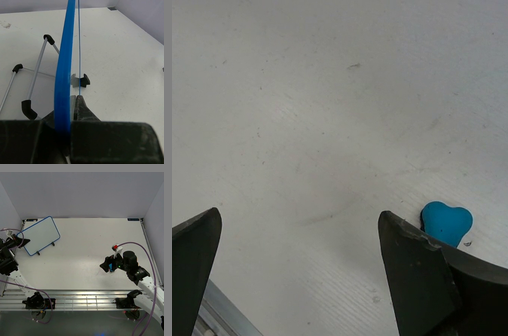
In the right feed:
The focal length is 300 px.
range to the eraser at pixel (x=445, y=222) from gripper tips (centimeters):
14.9
